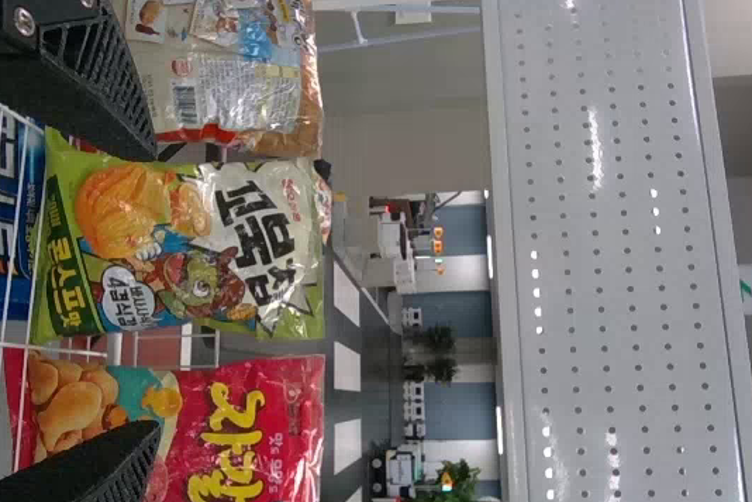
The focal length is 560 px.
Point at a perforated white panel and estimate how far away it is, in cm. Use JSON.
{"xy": [606, 294], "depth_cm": 45.2}
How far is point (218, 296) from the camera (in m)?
0.439
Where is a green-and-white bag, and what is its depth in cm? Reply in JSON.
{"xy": [183, 250], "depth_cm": 42.8}
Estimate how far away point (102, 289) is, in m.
0.406
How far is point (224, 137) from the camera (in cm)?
48.6
